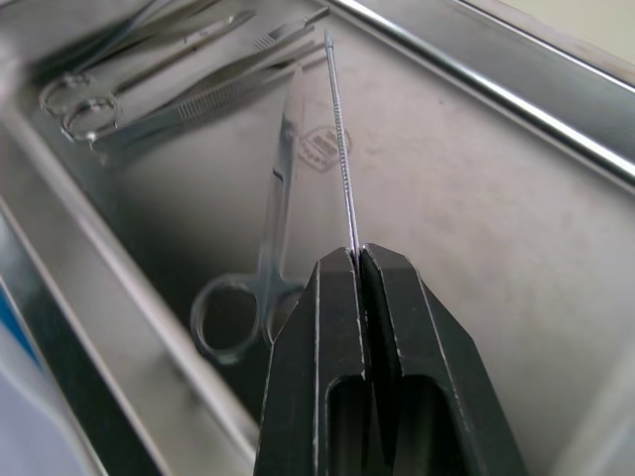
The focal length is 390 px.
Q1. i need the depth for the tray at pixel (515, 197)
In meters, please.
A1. Roughly 0.124 m from the viewpoint.

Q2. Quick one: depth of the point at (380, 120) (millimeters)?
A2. The depth is 140 mm.

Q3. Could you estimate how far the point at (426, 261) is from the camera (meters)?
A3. That's 0.114 m.

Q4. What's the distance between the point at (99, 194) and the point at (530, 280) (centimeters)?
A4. Around 14.0 cm.

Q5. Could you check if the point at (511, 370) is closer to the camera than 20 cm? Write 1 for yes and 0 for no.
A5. 1

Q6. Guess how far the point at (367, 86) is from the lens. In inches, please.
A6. About 5.8 in from the camera.

